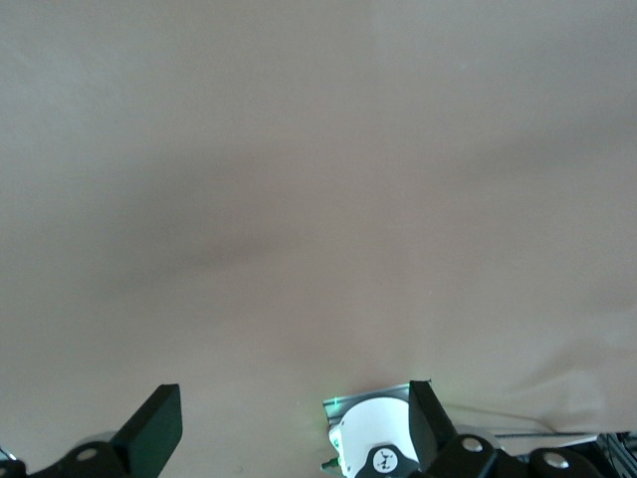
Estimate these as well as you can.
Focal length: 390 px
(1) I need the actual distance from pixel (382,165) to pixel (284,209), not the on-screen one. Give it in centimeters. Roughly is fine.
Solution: 14 centimeters
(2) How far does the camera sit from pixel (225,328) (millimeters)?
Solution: 602 millimeters
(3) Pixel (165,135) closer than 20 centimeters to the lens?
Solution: no
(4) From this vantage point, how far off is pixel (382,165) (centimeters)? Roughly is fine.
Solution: 50 centimeters
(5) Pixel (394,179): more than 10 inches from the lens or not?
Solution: yes
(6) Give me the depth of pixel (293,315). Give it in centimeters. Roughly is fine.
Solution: 60 centimeters
